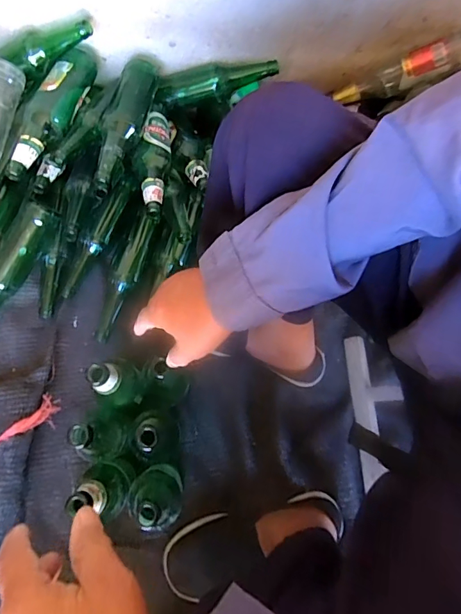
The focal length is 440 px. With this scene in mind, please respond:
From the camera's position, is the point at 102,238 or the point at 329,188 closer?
the point at 329,188

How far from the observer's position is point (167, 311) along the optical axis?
0.470 metres

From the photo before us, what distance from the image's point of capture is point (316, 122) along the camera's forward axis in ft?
1.290

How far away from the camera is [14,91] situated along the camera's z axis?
0.662 metres

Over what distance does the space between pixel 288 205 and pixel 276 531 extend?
471 mm

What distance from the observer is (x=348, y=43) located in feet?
2.393

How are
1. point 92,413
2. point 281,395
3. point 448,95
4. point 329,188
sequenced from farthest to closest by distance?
point 281,395 → point 92,413 → point 329,188 → point 448,95

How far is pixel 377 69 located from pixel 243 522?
824mm

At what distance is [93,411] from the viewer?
62.6 cm

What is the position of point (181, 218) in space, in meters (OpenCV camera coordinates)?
(-0.085, -0.156, 0.700)

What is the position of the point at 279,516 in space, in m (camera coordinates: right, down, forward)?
(0.062, 0.277, 0.681)

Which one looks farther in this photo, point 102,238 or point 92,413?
point 102,238

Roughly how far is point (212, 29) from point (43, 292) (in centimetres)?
54.2

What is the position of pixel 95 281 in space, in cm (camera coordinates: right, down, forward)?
(-25.2, -6.2, 79.5)

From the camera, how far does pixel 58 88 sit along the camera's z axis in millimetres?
651

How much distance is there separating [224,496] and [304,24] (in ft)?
2.546

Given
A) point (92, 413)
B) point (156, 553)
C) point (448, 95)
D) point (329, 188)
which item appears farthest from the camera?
point (156, 553)

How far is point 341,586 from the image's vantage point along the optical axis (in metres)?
0.373

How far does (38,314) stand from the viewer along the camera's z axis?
76.7cm

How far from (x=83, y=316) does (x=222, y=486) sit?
366mm

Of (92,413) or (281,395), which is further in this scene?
(281,395)

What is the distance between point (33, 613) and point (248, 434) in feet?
1.813

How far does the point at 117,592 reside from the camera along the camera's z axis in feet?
0.850
